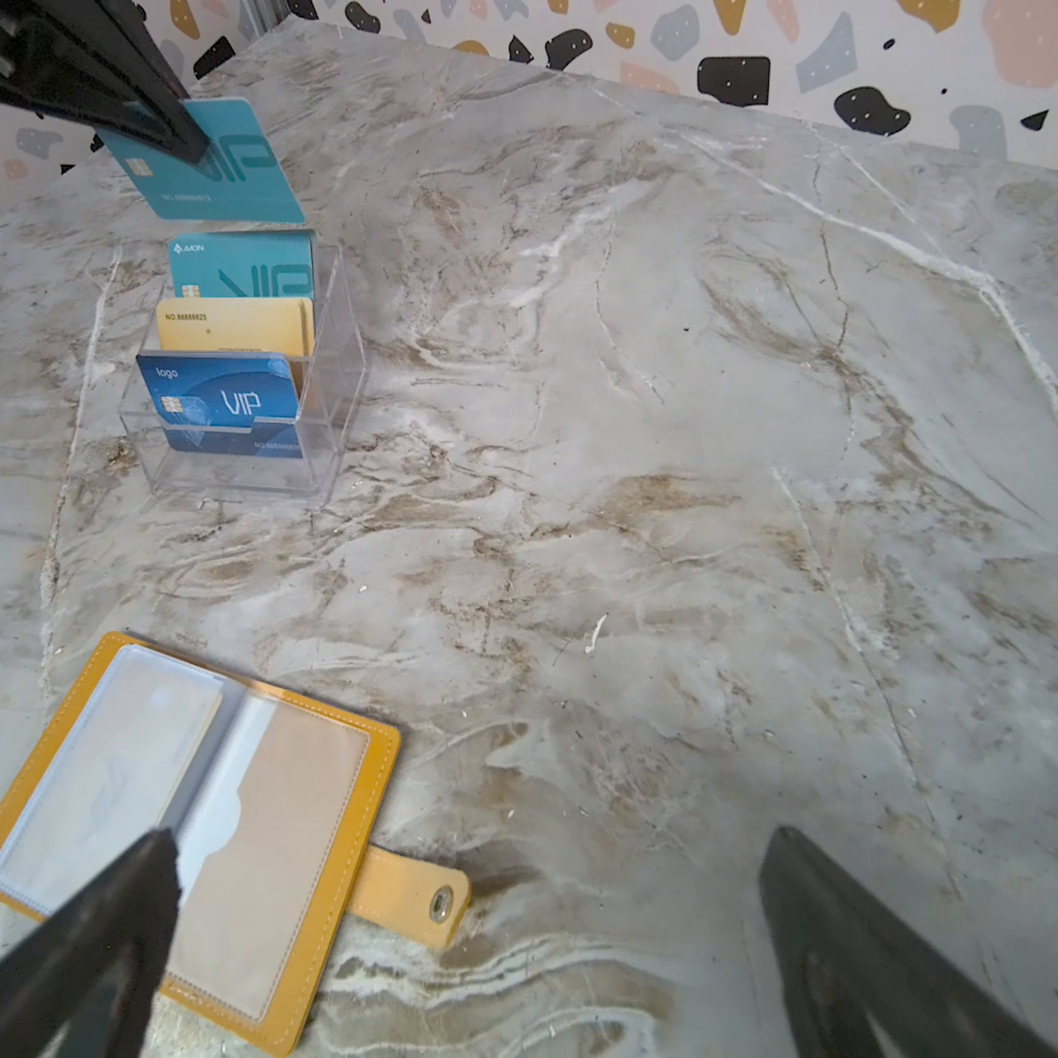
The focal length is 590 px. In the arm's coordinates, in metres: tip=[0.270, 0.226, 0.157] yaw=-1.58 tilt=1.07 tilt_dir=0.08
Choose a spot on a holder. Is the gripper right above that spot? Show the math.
Holder: pixel (344, 384)
Spot straight below the gripper: (527, 912)
Gap right in the image ~ -0.086 m
Gap up in the image ~ 0.236 m
Image right, in the arm's axes = (cos(yaw), sin(yaw)) = (cos(-1.58), sin(-1.58)) = (-0.009, -1.000)
Image up, in the arm's axes = (-sin(yaw), cos(yaw)) = (1.000, -0.009)
Move = gap right * image right + gap up * image up = -0.086 * (-0.009, -1.000) + 0.236 * (1.000, -0.009) = (0.237, 0.084) m
New position = tip + move = (0.270, 0.226) + (0.237, 0.084) = (0.507, 0.310) m
Distance to move = sqrt(0.237**2 + 0.084**2) = 0.251 m
Lined up (within 0.02 m)? 0.251 >= 0.02, so no
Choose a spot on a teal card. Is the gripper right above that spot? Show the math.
Teal card: pixel (234, 179)
Spot straight below the gripper: (527, 912)
Gap right in the image ~ -0.107 m
Gap up in the image ~ 0.259 m
Image right, in the arm's axes = (cos(yaw), sin(yaw)) = (cos(-1.58), sin(-1.58)) = (-0.009, -1.000)
Image up, in the arm's axes = (-sin(yaw), cos(yaw)) = (1.000, -0.009)
Move = gap right * image right + gap up * image up = -0.107 * (-0.009, -1.000) + 0.259 * (1.000, -0.009) = (0.260, 0.105) m
New position = tip + move = (0.270, 0.226) + (0.260, 0.105) = (0.530, 0.331) m
Distance to move = sqrt(0.260**2 + 0.105**2) = 0.280 m
Lined up (within 0.02 m)? 0.280 >= 0.02, so no
